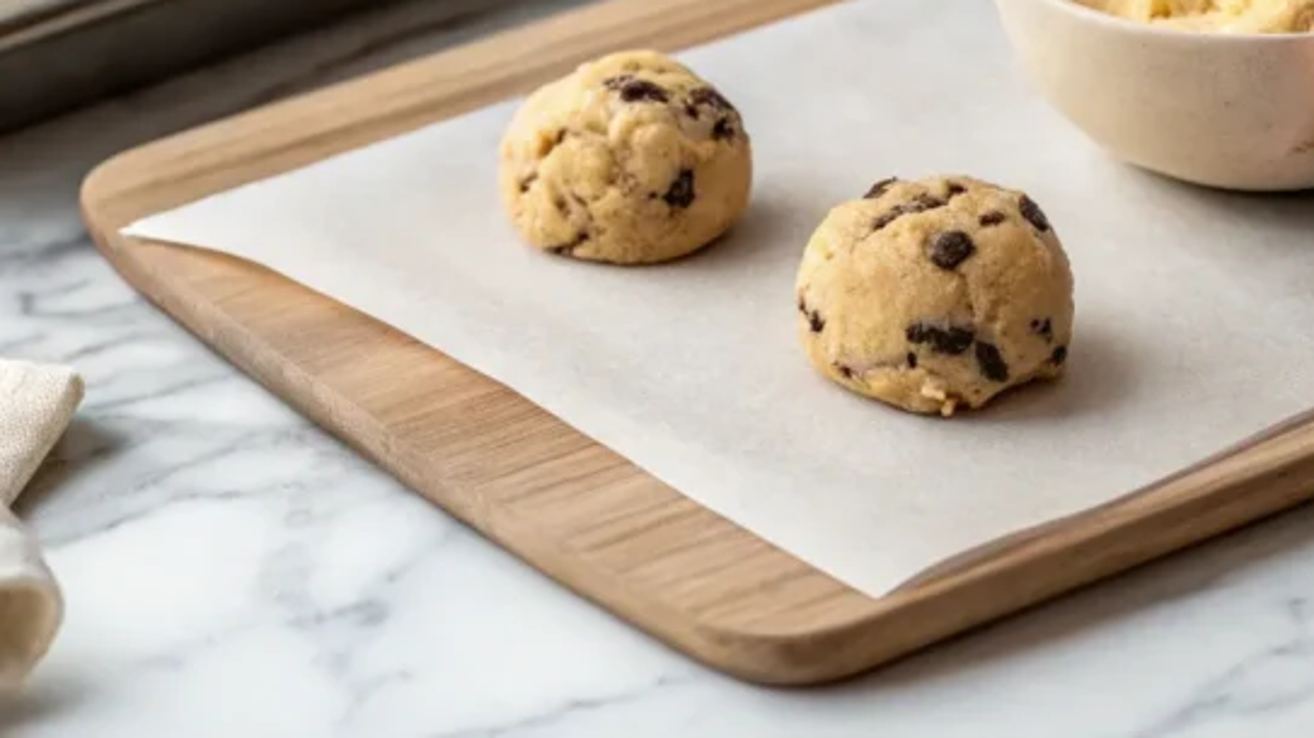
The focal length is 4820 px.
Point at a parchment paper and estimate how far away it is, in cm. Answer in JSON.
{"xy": [821, 446], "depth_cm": 108.3}
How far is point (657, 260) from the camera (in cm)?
115.9
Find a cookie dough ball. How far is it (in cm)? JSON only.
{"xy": [935, 293], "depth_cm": 108.9}
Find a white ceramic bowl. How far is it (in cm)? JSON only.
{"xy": [1242, 73], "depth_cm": 114.0}
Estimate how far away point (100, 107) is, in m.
1.277
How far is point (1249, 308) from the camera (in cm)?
113.3
